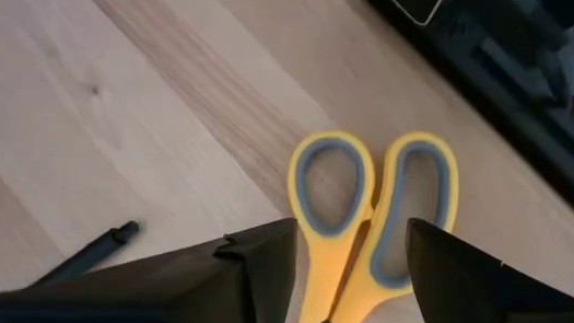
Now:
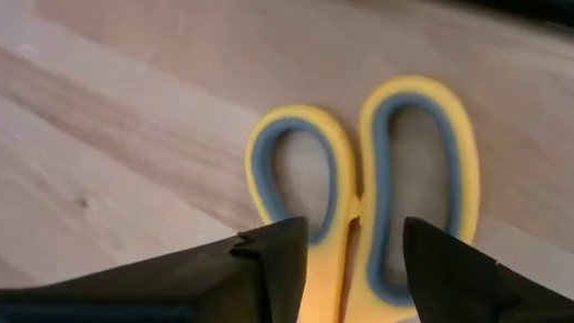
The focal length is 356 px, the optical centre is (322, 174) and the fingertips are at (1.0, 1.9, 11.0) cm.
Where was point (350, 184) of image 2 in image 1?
[369, 196]
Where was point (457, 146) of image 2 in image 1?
[448, 185]
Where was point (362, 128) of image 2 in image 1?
[388, 161]
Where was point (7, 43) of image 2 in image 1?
out of view
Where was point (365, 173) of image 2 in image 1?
[380, 192]
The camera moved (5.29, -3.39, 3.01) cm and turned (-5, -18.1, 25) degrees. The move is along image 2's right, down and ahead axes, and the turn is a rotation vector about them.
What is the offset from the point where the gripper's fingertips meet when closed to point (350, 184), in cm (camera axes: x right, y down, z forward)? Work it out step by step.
Match in image 1: (369, 196)
Lens distortion: small
Without the rotation = (369, 196) rotated by (5, 18.1, -25) degrees = (488, 116)
Parallax in x = 488 - 350 = 138 px
Pixels from centre = 488 - 322 = 166 px
Depth = (focal length * move right - pixels from centre * move ahead) / parallax = (356 * 5.29 - 166 * 3.01) / 138 = (1883.24 - 499.66) / 138 = 1383.58 / 138 = 10.0 cm
Right of the camera = (x - centre x) * depth / focal length = (350 - 322) * 10.0 / 356 = 0.8 cm
Down from the camera = (y - centre y) * depth / focal length = (184 - 174) * 10.0 / 356 = 0.3 cm
From the fingertips = (right, down, depth) - fingertips = (0.8, 0.3, 10.0) - (1.0, 1.9, 11.0) = (-0.2, -1.6, -1.0) cm
Between the fingers? no
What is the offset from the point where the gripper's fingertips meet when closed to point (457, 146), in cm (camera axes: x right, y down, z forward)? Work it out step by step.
Match in image 1: (448, 185)
Lens distortion: small
Without the rotation = (448, 185) rotated by (5, 18.1, -25) degrees = (577, 61)
Parallax in x = 577 - 457 = 120 px
Pixels from centre = 577 - 322 = 255 px
Depth = (focal length * move right - pixels from centre * move ahead) / parallax = (356 * 5.29 - 255 * 3.01) / 120 = (1883.24 - 767.55) / 120 = 1115.69 / 120 = 9.3 cm
Right of the camera = (x - centre x) * depth / focal length = (457 - 322) * 9.3 / 356 = 3.5 cm
Down from the camera = (y - centre y) * depth / focal length = (146 - 174) * 9.3 / 356 = -0.7 cm
From the fingertips = (right, down, depth) - fingertips = (3.5, -0.7, 9.3) - (1.0, 1.9, 11.0) = (2.5, -2.6, -1.7) cm
Between the fingers? no
